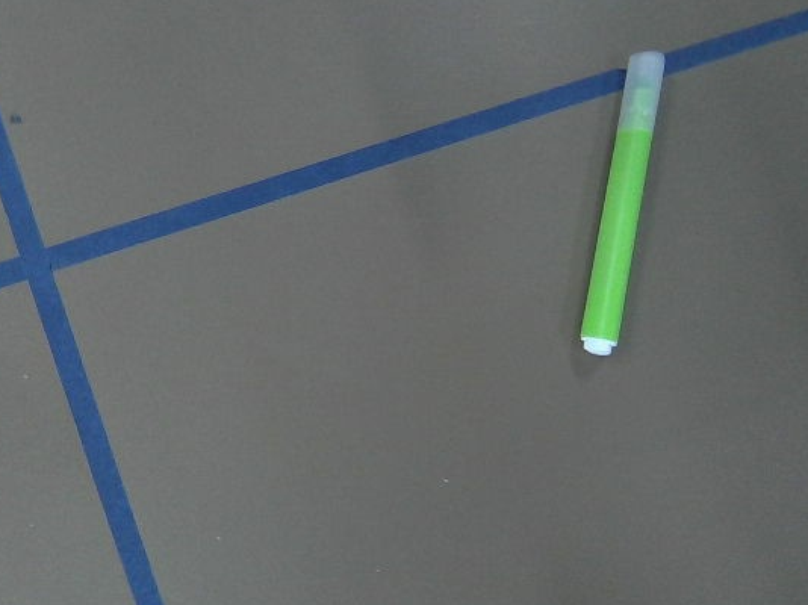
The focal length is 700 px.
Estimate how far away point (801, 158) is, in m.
0.328
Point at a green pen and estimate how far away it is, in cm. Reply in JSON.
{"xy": [621, 207], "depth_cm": 30.7}
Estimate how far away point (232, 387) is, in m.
0.295
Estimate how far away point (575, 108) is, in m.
0.317
